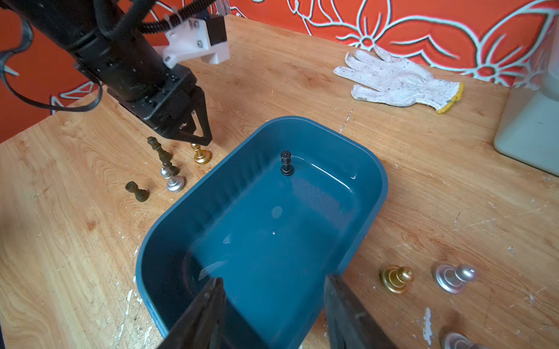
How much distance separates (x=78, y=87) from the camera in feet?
1.67

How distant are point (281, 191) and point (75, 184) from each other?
1.135 ft

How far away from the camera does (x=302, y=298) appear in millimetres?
216

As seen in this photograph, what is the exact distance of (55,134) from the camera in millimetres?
405

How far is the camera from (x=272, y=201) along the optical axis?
0.917ft

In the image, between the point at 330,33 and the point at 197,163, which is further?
the point at 330,33

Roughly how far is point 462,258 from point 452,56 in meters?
0.39

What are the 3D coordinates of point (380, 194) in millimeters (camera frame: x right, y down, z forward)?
(98, 18, 201)

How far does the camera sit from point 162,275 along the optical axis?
7.97 inches

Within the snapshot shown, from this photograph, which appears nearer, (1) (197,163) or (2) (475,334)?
(2) (475,334)

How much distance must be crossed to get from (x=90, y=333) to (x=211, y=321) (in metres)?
0.25

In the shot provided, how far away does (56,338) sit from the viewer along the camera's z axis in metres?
0.21

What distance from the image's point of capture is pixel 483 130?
317 millimetres

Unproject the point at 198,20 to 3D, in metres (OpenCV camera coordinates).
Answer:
(-0.086, -0.152, 0.209)

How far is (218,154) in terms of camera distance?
13.33 inches

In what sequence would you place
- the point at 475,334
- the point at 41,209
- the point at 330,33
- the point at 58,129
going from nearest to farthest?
the point at 475,334
the point at 41,209
the point at 58,129
the point at 330,33

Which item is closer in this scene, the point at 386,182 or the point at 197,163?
the point at 386,182

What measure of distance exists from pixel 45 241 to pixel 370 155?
0.45m

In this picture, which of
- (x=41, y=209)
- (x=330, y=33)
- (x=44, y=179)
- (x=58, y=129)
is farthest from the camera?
(x=330, y=33)

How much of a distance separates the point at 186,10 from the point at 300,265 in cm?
27.3

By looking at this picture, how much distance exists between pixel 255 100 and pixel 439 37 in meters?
0.38

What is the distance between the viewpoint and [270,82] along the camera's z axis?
43.9cm

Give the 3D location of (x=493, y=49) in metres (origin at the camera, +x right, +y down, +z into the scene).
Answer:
(0.384, -0.210, 0.372)
